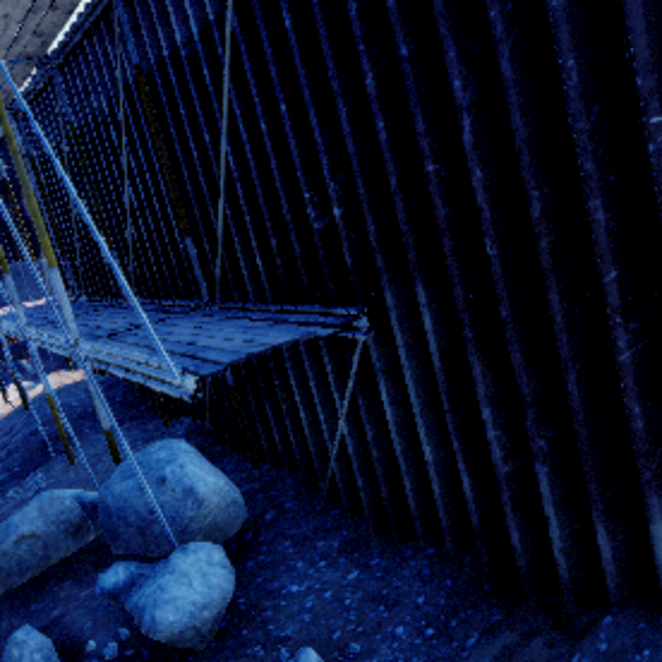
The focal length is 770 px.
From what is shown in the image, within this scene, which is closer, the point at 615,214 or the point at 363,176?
the point at 615,214

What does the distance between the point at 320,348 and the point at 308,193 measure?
180cm

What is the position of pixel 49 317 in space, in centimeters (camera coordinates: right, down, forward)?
(-450, -26, 1424)

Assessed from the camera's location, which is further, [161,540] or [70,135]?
[70,135]

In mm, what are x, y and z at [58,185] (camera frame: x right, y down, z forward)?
(-5016, -2841, 16269)

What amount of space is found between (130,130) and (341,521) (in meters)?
6.21

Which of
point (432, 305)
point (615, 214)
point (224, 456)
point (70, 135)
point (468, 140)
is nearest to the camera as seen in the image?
point (615, 214)

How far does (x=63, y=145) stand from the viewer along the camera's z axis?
47.2ft

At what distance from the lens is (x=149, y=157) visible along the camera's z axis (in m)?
10.9

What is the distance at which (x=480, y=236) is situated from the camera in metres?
5.26

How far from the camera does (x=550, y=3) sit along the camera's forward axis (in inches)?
153

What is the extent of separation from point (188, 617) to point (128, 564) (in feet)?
4.37

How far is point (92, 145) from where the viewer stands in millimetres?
13084

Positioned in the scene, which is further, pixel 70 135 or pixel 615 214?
pixel 70 135

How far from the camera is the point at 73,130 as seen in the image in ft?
43.4

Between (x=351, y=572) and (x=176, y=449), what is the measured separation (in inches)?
107

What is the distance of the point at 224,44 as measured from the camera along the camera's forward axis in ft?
25.2

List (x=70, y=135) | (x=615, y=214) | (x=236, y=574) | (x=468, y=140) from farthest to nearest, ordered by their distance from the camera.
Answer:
(x=70, y=135) → (x=236, y=574) → (x=468, y=140) → (x=615, y=214)

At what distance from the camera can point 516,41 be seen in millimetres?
4245

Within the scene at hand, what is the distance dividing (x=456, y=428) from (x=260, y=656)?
2.64 metres

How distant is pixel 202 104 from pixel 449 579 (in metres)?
5.52

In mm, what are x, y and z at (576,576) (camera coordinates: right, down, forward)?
(1773, 1765, 5319)

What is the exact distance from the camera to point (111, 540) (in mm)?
9217
